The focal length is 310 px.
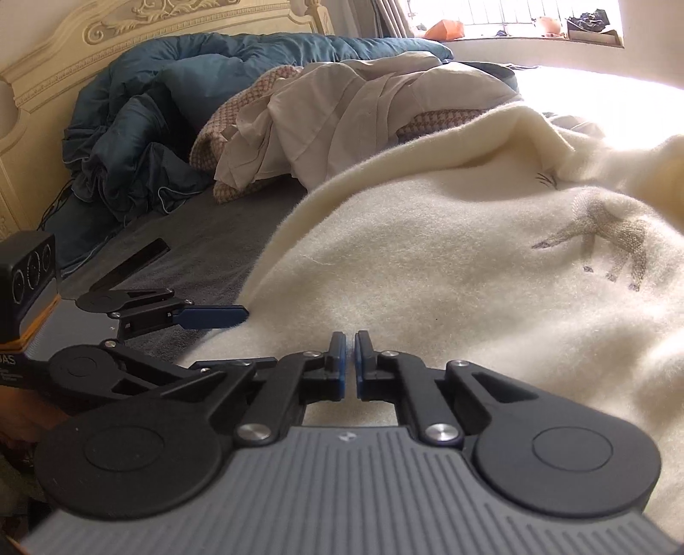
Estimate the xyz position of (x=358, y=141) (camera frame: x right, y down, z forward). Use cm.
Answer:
(1.7, -16.1, 39.8)

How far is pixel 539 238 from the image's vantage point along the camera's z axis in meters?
0.193

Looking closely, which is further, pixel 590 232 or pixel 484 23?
pixel 484 23

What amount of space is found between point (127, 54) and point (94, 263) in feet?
2.236

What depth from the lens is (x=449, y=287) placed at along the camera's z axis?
0.187 metres

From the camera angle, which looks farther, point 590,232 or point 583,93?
point 583,93

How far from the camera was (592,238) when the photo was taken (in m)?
0.183

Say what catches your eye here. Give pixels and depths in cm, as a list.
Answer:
- checked fabric [431, 119]: 37.1 cm
- dark blue duvet [141, 123]: 58.0 cm
- cream sweater [448, 273]: 19.2 cm
- carved headboard [141, 29]: 75.2 cm

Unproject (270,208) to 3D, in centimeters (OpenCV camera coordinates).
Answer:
(-10.7, -7.8, 44.0)

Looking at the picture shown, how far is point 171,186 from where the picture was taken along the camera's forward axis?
1.964 ft

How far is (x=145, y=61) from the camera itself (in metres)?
0.656

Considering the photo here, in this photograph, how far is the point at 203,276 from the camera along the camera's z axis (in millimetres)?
345

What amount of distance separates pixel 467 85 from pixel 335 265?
0.312 metres

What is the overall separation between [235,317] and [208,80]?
67.4cm

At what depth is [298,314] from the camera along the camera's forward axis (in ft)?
0.674

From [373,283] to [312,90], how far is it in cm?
34.2

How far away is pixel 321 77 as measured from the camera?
1.361 feet
